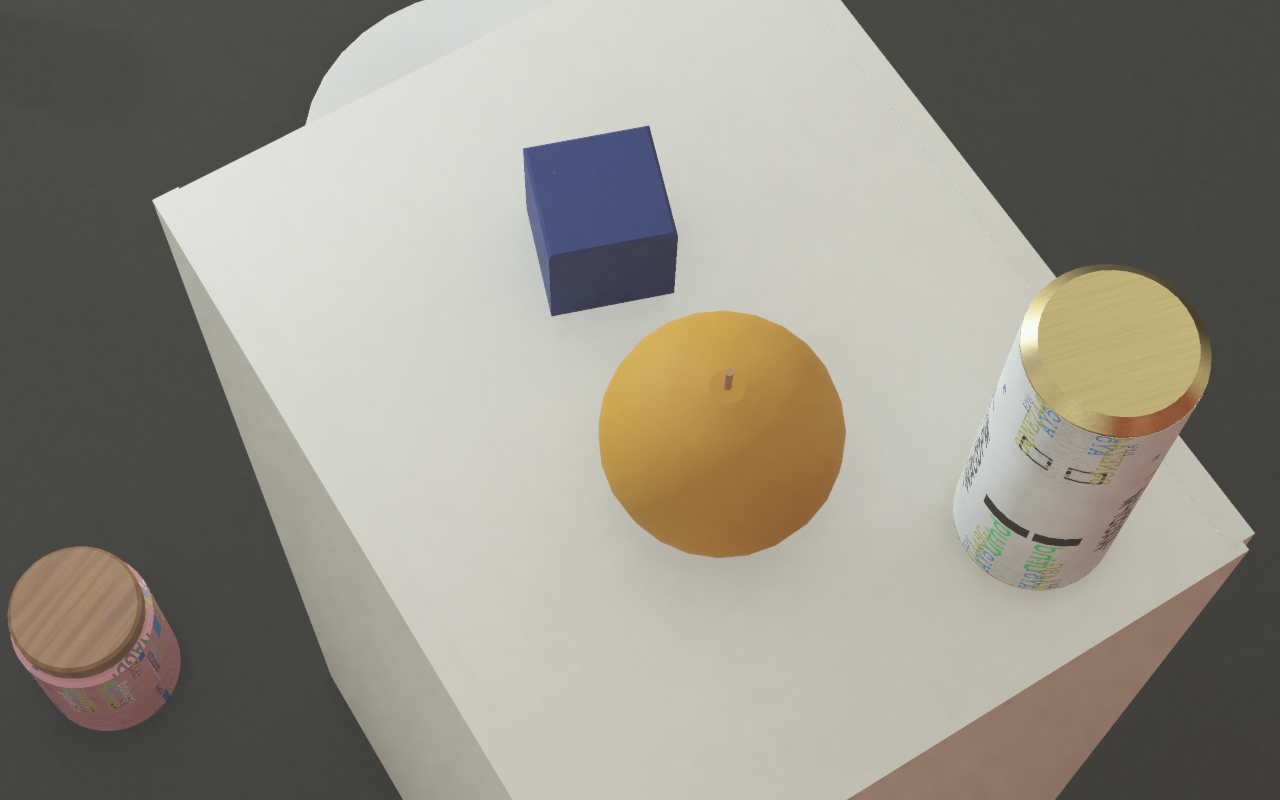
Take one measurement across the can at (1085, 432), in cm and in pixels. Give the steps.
Actual span ≈ 5.1 cm
Endpoints: (996, 387), (1157, 468)
Apparent span = sqrt((1157 - 996)^2 + (468 - 387)^2) = 180 px
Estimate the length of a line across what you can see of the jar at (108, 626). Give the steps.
Actual span ≈ 7.6 cm
Endpoints: (36, 681), (151, 595)
Apparent span = sqrt((151 - 36)^2 + (681 - 595)^2) = 144 px
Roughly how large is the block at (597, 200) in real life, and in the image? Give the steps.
Actual span ≈ 5.8 cm
Endpoints: (585, 137), (617, 303)
Apparent span = sqrt((617 - 585)^2 + (303 - 137)^2) = 169 px
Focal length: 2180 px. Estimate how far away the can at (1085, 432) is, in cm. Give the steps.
Depth = focal length * actual span / apparent span = 2180 * 5.1 / 180 = 61.8 cm
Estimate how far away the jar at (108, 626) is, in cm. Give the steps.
Depth = focal length * actual span / apparent span = 2180 * 7.6 / 144 = 115.1 cm
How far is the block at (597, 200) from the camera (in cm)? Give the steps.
Depth = focal length * actual span / apparent span = 2180 * 5.8 / 169 = 74.8 cm
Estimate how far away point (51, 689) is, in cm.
119.5
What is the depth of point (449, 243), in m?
0.762
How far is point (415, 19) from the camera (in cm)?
145.3
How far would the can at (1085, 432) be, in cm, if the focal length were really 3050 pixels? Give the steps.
Depth = focal length * actual span / apparent span = 3050 * 5.1 / 180 = 86.4 cm
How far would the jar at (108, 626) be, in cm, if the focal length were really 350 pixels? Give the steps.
Depth = focal length * actual span / apparent span = 350 * 7.6 / 144 = 18.5 cm
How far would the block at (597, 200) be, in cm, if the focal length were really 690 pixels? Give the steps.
Depth = focal length * actual span / apparent span = 690 * 5.8 / 169 = 23.7 cm
